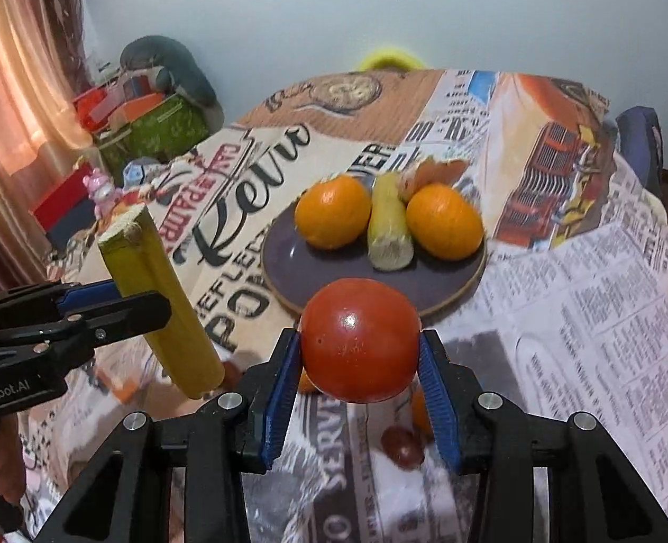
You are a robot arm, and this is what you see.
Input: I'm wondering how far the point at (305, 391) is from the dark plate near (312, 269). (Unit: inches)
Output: 4.3 in
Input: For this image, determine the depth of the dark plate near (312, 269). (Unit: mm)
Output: 280 mm
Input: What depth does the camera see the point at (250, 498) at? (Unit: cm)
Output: 15.9 cm
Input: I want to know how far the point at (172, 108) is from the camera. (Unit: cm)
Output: 131.0 cm
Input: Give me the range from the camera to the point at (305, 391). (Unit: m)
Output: 0.203 m
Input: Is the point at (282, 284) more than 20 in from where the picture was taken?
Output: no
